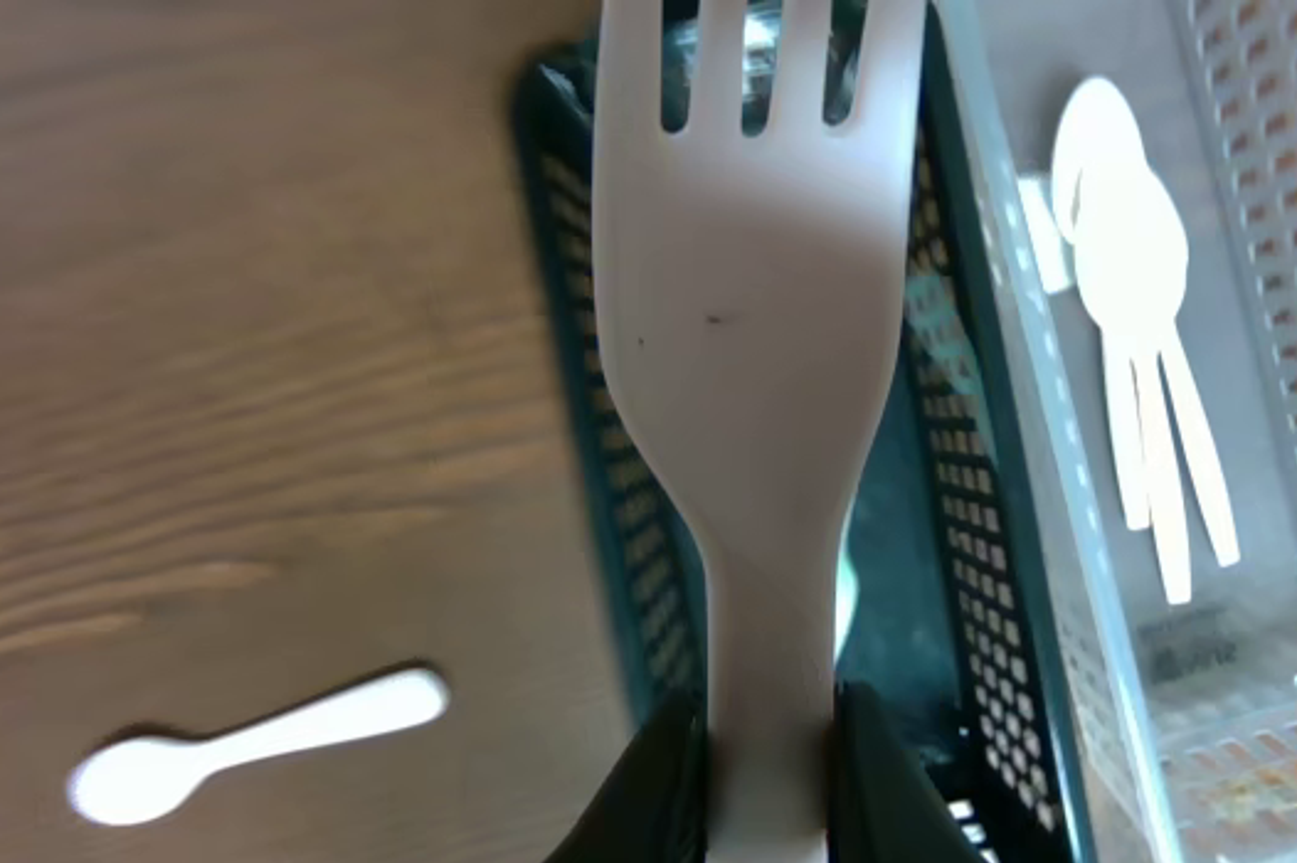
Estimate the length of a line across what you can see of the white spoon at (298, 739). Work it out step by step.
Real size ~ 16.2 cm
Edge pixels: (69, 798), (445, 703)
Size in pixels = sqrt((445 - 69)**2 + (798 - 703)**2) = 388 px
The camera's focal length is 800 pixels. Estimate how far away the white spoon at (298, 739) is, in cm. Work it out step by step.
Depth = focal length * real size / size in pixels = 800 * 16.2 / 388 = 33.4 cm
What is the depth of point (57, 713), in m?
0.326
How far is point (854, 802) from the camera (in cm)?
6.6
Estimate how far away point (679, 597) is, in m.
0.272
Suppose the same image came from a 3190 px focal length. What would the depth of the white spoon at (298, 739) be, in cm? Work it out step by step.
Depth = focal length * real size / size in pixels = 3190 * 16.2 / 388 = 133.2 cm
